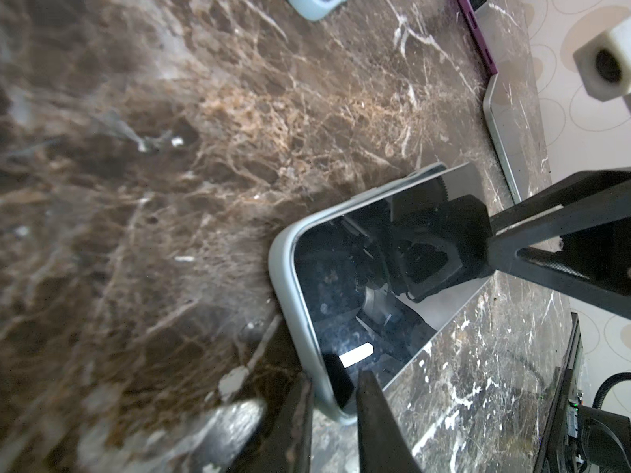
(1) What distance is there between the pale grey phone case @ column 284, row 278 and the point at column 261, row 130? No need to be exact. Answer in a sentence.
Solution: The straight-line distance between the pale grey phone case @ column 284, row 278 and the point at column 261, row 130 is 5 cm.
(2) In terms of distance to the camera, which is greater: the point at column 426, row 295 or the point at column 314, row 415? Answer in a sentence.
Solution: Of the point at column 426, row 295 and the point at column 314, row 415, the more distant from the viewpoint is the point at column 426, row 295.
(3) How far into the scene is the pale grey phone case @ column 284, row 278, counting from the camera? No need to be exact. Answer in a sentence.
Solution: In this image, the depth of the pale grey phone case @ column 284, row 278 is roughly 9 cm.
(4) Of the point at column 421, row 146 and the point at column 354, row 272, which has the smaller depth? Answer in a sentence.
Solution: The point at column 421, row 146 and the point at column 354, row 272 differ in depth, and the closer of them is the point at column 354, row 272.
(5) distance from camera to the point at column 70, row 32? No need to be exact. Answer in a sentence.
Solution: The estimated depth of the point at column 70, row 32 from the camera is 7 cm.
